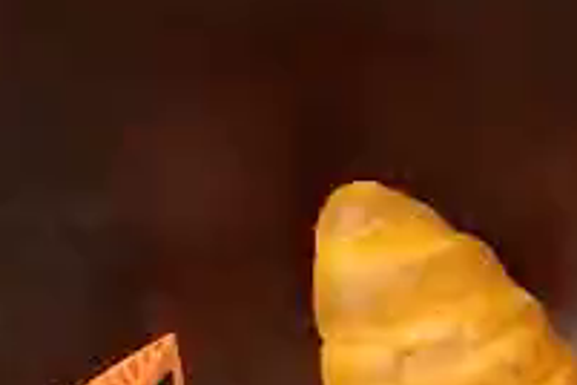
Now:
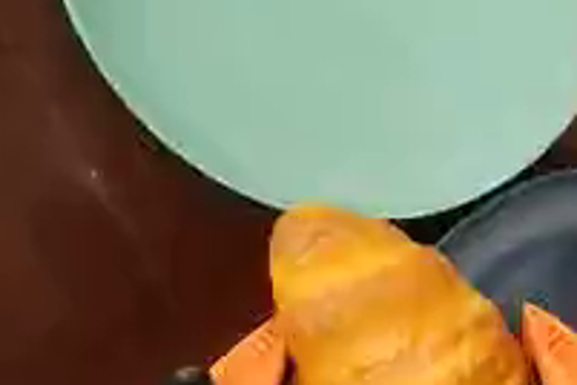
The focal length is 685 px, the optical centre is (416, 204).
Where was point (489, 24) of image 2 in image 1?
out of view
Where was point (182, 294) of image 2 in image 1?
out of view
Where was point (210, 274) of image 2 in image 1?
out of view
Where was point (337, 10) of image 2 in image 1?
out of view
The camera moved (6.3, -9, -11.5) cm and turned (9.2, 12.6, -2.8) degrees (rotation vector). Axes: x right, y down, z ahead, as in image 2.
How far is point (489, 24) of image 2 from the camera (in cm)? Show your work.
Same point in image 1: out of view, so can't triangulate
Depth by eye ≈ 31.9 cm
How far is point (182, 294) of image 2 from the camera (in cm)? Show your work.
Same point in image 1: out of view, so can't triangulate
Depth by eye ≈ 29.7 cm
